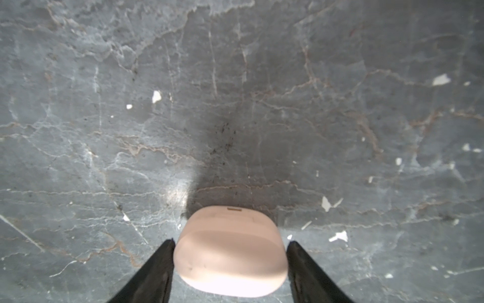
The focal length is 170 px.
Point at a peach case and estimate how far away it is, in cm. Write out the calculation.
Position in the image: (229, 256)
Edges: (176, 244), (286, 257)
Size in pixels = sqrt((286 - 176)^2 + (257 - 244)^2) = 111 px
Real size ≈ 5.6 cm
Distance = focal length * real size / size in pixels = 170 * 5.6 / 111 = 8.6 cm
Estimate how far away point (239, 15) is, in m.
0.077
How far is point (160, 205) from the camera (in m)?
0.109
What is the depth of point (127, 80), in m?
0.088
